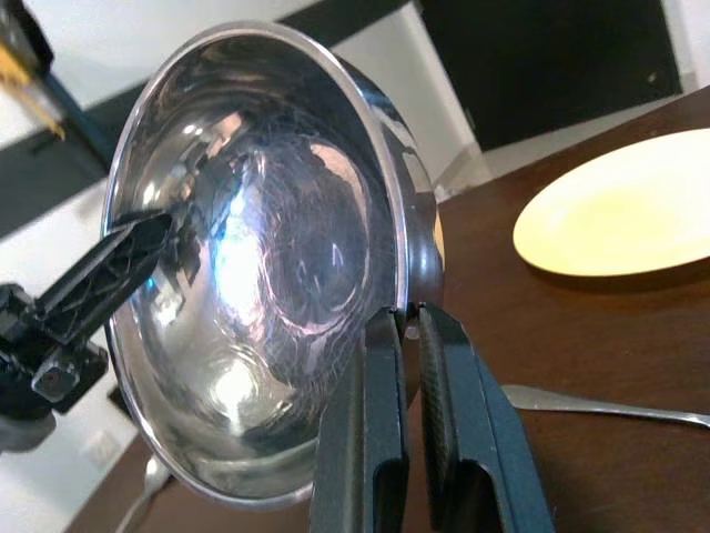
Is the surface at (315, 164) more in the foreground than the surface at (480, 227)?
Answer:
yep
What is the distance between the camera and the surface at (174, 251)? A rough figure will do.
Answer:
It's 20 centimeters away.
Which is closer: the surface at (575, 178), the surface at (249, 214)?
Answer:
Looks like the surface at (249, 214).
